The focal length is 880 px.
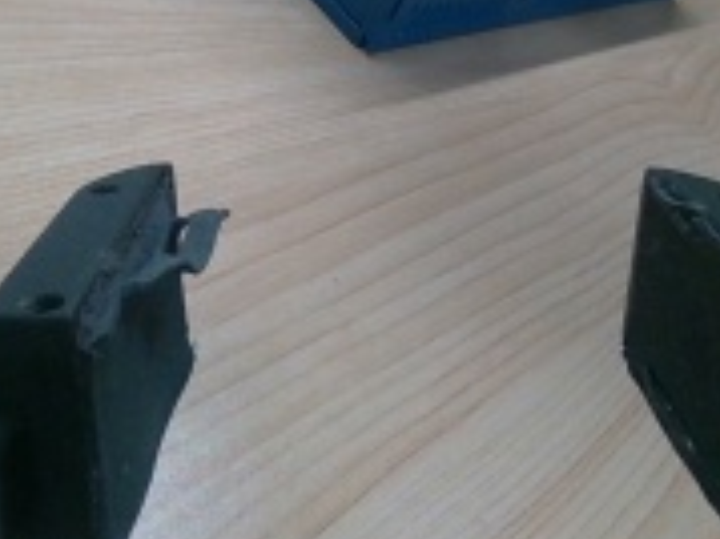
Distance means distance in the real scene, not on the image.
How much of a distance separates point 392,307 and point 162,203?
14.2 cm

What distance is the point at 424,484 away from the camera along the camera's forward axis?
20.6cm

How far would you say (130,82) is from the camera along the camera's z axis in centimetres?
25.0

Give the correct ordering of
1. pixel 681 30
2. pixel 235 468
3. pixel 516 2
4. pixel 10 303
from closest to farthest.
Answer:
pixel 10 303 < pixel 235 468 < pixel 516 2 < pixel 681 30

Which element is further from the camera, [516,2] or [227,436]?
[516,2]

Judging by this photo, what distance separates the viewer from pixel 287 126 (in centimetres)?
26.6

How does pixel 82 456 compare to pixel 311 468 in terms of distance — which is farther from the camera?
pixel 311 468

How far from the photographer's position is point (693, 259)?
95 millimetres

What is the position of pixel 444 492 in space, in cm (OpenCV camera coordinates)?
(2.0, 5.2, 20.7)

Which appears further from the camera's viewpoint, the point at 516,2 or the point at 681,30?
the point at 681,30

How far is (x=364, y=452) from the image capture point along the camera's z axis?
8.06 inches

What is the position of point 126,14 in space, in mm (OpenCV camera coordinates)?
(-72, -79, 267)

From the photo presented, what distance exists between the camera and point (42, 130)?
224 millimetres

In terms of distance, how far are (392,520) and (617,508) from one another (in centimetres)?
6.6

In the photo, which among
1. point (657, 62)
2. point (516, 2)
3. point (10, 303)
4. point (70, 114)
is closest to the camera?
point (10, 303)

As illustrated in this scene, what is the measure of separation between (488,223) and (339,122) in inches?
2.26

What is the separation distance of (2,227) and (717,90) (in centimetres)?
34.7

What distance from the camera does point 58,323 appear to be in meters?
0.074

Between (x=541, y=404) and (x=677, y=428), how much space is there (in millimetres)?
140

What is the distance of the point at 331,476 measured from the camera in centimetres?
19.7

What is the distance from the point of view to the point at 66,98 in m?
0.235

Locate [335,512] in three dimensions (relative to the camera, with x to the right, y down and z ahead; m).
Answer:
(-0.005, 0.053, 0.192)

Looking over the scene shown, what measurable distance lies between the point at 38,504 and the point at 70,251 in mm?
24
